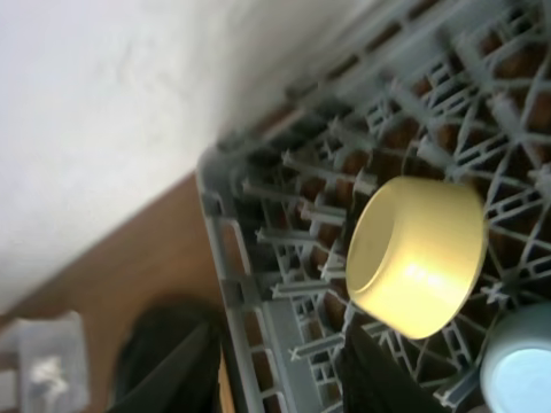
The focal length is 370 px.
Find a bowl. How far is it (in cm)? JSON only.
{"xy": [418, 252], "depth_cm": 23.5}
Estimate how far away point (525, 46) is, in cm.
29.2
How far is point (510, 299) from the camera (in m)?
0.282
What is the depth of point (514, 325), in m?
0.225
